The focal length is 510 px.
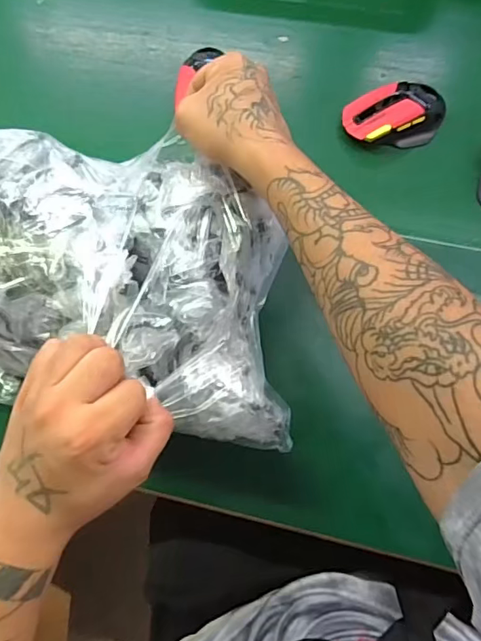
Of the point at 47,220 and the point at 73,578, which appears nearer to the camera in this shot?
the point at 47,220

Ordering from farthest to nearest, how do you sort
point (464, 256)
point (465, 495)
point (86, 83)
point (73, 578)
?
point (73, 578) > point (86, 83) > point (464, 256) > point (465, 495)

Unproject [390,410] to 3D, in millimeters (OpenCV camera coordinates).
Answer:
(86, 51, 300)

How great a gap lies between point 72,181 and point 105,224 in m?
0.045

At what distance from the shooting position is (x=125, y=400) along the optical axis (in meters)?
0.305

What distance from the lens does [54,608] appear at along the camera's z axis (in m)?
0.791

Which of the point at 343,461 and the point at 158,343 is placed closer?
the point at 158,343

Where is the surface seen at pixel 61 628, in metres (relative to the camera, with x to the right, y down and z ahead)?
(-0.275, 0.471, 0.800)

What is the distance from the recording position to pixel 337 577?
0.507 m

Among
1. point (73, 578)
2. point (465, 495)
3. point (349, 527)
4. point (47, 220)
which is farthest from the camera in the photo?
point (73, 578)

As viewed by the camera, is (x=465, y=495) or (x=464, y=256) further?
(x=464, y=256)

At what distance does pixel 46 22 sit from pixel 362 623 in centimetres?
76.0

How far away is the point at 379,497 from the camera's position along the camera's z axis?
1.523 feet

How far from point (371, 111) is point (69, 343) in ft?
1.391

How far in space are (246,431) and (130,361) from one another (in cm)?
10.8

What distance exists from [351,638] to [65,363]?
13.05 inches

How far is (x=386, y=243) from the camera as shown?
0.319m

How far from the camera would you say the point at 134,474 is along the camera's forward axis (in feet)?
1.069

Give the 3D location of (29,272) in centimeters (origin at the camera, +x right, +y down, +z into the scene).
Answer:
(-16.1, -3.7, 37.7)

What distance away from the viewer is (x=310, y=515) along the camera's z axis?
0.490 metres

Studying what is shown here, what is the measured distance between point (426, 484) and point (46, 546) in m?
0.227

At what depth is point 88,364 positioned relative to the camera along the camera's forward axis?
1.001 ft

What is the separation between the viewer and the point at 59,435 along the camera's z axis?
289mm
